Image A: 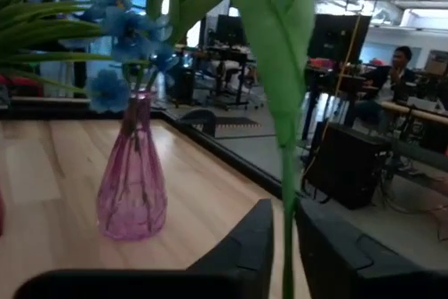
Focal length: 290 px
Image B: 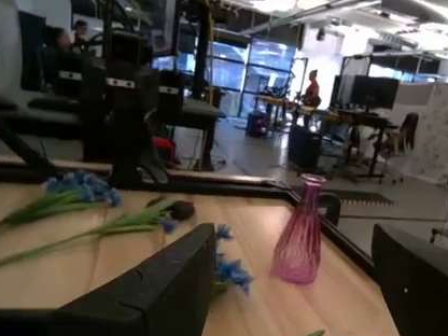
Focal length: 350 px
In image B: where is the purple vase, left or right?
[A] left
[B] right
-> [B]
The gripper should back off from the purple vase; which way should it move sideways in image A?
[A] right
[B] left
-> [A]
